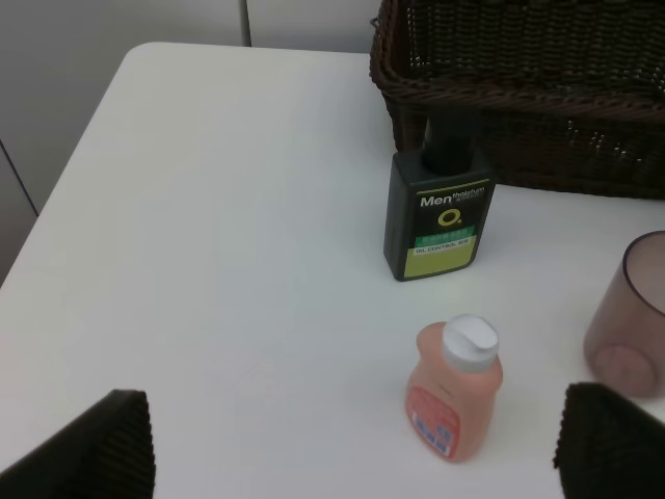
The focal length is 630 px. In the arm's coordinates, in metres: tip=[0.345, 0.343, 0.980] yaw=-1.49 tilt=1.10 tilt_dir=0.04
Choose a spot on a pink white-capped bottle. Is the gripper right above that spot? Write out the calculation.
Pink white-capped bottle: at (452, 400)
Going straight down, the gripper lands: below the picture
Offset right in the picture ~ 0.082 m
Offset up in the picture ~ 0.123 m
Picture right, in the arm's axes = (cos(yaw), sin(yaw)) = (cos(-1.49), sin(-1.49)) = (0.081, -0.997)
Picture up, in the arm's axes = (-sin(yaw), cos(yaw)) = (0.997, 0.081)
Move = offset right * picture right + offset up * picture up = 0.082 * (0.081, -0.997) + 0.123 * (0.997, 0.081) = (0.129, -0.072) m
Goal = tip + move = (0.345, 0.343) + (0.129, -0.072) = (0.474, 0.271) m
Length of the move = sqrt(0.129**2 + (-0.072)**2) = 0.148 m
Lined up (within 0.02 m)? 0.148 >= 0.02, so no
